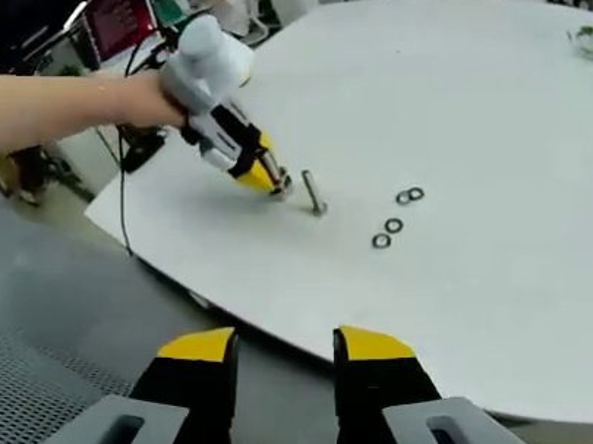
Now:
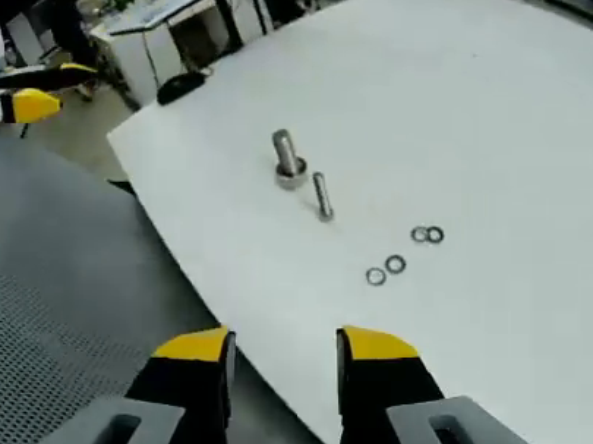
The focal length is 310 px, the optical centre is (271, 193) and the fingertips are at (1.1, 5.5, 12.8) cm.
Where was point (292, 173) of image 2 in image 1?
[279, 184]
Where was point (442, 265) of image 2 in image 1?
[431, 215]
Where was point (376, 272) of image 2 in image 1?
[379, 238]
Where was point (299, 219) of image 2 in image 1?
[296, 220]
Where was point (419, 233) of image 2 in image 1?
[403, 197]
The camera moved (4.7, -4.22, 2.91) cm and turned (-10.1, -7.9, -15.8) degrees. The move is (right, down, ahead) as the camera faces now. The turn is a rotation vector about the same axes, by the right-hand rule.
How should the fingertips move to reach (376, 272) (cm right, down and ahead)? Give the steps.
In image 1: (379, 238)
Lens distortion: small
With the camera's turn undone = (379, 238) rotated by (10.1, 7.9, 15.8) degrees = (417, 219)
Shift in y = 219 - 272 = -53 px
Pixels from centre = 219 - 193 = 26 px
Depth = (focal length * move down - pixels from centre * move ahead) / shift = (310 * (-4.22) - 26 * 2.91) / (-53) = (-1308.2 - 75.66) / (-53) = -1383.86 / (-53) = 26.1 cm
Right of the camera: about 9.5 cm
Down from the camera: about 7.2 cm
From the fingertips = (right, down, depth) - fingertips = (9.5, 7.2, 26.1) - (1.1, 5.5, 12.8) = (8.4, 1.7, 13.3) cm
Is that point where the fingertips would close? no
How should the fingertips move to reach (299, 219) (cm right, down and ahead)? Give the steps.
In image 1: (296, 220)
Lens distortion: small
With the camera's turn undone = (296, 220) rotated by (10.1, 7.9, 15.8) degrees = (338, 178)
Shift in y = 178 - 219 = -41 px
Pixels from centre = 178 - 193 = -15 px
Depth = (focal length * move down - pixels from centre * move ahead) / shift = (310 * (-4.22) - (-15) * 2.91) / (-41) = (-1308.2 - (-43.65)) / (-41) = -1264.55 / (-41) = 30.8 cm
Right of the camera = (x - centre x) * depth / focal length = (299 - 271) * 30.8 / 310 = 2.8 cm
Down from the camera = (y - centre y) * depth / focal length = (219 - 193) * 30.8 / 310 = 2.6 cm
From the fingertips = (right, down, depth) - fingertips = (2.8, 2.6, 30.8) - (1.1, 5.5, 12.8) = (1.7, -2.9, 18.0) cm
Is that point where the fingertips would close? no
